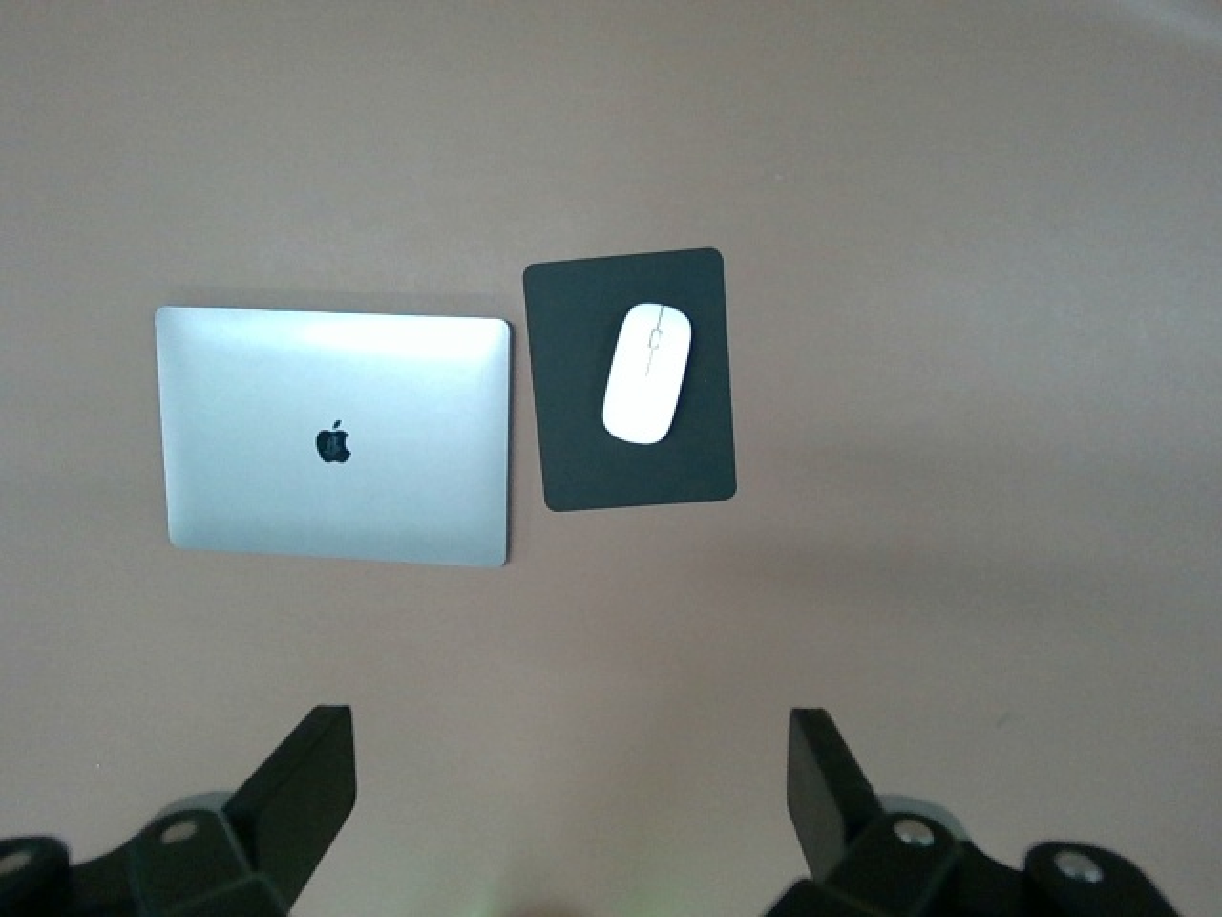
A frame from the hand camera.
<question>Jaw opening for the white mouse at (648, 371) (cm)? A rough figure will do. Digits only.</question>
<answer>6</answer>
<question>Compute the depth of the shut silver laptop at (335, 434) in camera coordinates. (Unit: cm) A rough figure will do. Digits only.</question>
<answer>63</answer>
<question>How much does the white mouse at (648, 371) measure along its longest side (cm)? A rough figure will do. Digits only.</question>
<answer>11</answer>
